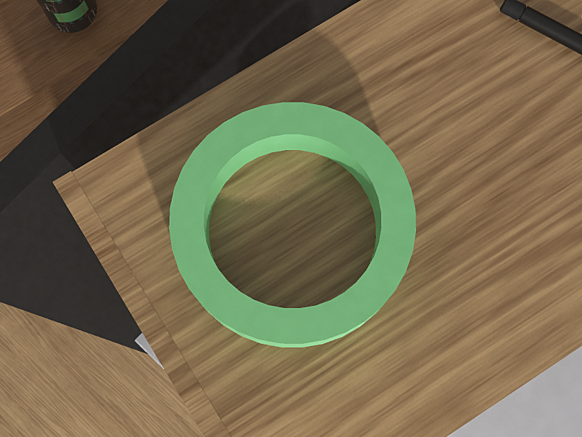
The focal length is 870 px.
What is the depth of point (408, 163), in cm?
40.2
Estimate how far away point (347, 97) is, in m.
0.41
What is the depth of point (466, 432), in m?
0.97
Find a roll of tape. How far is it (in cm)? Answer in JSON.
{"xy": [310, 137], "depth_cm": 38.1}
